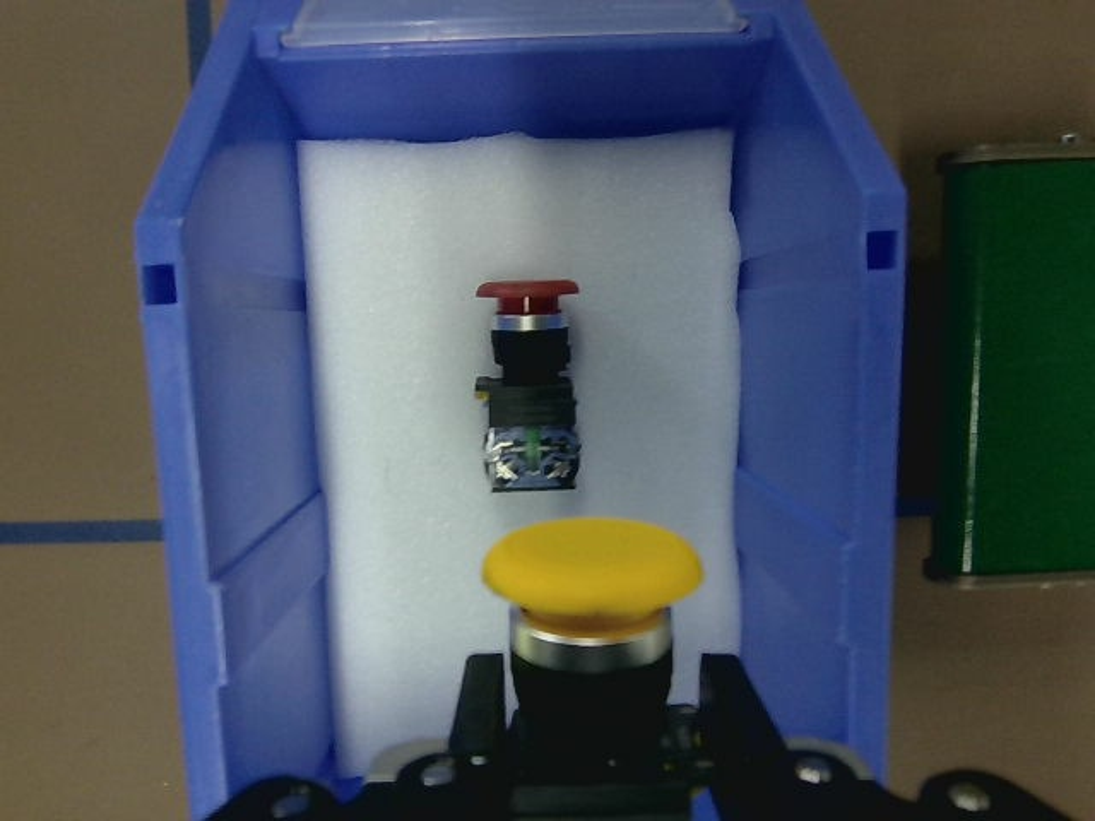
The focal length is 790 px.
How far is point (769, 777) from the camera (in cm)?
11.2
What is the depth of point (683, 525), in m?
0.33
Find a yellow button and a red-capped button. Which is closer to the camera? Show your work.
Yellow button: at (572, 568), depth ≈ 13.5 cm
Red-capped button: at (526, 298), depth ≈ 28.6 cm
Comparison: 13.5 < 28.6
Closer to the camera: yellow button
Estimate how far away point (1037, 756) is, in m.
0.39
